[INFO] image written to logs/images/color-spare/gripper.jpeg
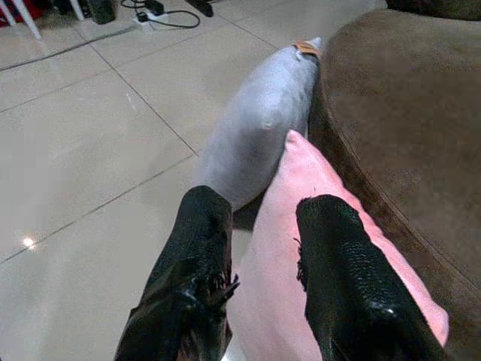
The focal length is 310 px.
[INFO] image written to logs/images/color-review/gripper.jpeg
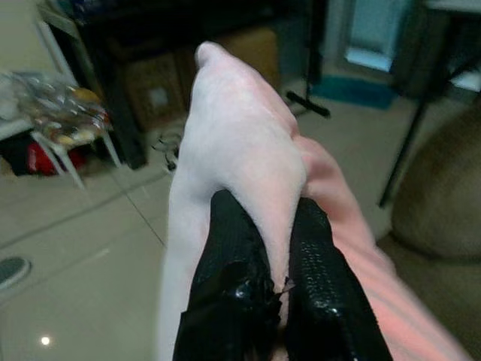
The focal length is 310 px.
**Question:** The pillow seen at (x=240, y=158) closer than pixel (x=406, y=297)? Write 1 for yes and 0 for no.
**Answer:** 1

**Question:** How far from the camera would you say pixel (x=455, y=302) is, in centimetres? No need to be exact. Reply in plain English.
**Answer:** Estimated at 51 centimeters.

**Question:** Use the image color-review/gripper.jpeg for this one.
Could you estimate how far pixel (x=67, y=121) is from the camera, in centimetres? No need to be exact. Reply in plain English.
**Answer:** 122 centimeters.

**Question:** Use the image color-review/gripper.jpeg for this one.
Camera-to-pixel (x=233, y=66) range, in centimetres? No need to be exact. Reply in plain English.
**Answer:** 16 centimeters.

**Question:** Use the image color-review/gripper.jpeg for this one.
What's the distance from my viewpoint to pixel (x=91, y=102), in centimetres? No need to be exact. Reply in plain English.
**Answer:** Its depth is about 126 centimeters.

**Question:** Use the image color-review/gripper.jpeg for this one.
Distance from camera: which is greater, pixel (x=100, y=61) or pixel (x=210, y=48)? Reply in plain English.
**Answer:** Pixel (x=100, y=61), by depth.

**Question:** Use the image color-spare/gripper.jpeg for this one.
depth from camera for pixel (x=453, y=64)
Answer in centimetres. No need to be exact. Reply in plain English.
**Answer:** I'd say 38 centimeters.

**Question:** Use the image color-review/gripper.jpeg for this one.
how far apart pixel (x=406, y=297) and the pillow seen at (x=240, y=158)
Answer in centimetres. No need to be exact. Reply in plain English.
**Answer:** Close to 10 centimeters.

